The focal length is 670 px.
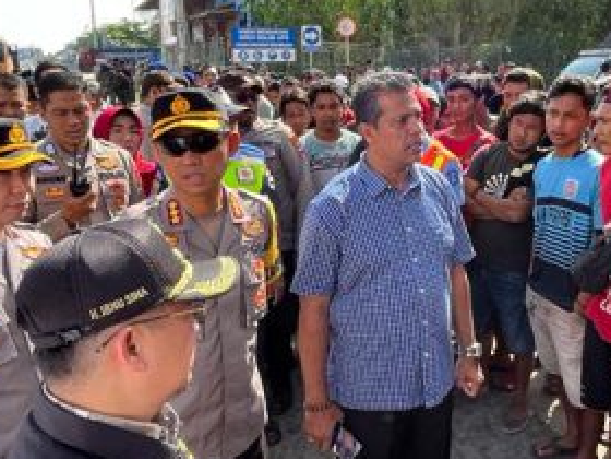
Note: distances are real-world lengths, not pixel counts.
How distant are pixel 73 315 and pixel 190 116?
160 centimetres

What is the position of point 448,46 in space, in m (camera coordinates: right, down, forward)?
(5.79, -7.30, 26.05)

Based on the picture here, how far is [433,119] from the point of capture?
22.0 ft

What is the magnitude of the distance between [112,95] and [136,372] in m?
7.38

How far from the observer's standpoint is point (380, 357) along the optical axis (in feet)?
8.77

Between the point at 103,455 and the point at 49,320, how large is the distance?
0.88 feet

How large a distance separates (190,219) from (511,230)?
2117mm

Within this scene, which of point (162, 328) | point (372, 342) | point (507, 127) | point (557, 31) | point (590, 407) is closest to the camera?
point (162, 328)

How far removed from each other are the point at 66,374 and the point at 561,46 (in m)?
23.2

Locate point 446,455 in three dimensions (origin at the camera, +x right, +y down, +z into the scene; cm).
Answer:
(63, 98, 293)

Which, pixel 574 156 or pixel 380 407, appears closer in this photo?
pixel 380 407

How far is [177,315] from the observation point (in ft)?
4.73

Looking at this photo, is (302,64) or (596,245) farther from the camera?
(302,64)

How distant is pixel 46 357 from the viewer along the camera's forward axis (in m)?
1.39

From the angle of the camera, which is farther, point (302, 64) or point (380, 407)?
point (302, 64)

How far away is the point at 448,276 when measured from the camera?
291cm

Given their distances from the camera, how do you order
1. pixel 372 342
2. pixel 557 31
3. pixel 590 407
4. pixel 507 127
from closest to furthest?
pixel 372 342, pixel 590 407, pixel 507 127, pixel 557 31

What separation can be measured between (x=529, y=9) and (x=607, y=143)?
21.8 meters

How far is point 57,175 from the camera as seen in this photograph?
13.4 feet

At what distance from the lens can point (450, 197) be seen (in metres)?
3.00

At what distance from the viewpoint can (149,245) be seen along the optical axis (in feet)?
4.69

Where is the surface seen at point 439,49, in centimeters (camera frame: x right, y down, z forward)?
(490, -648, 2347)

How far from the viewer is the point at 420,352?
2.69 metres
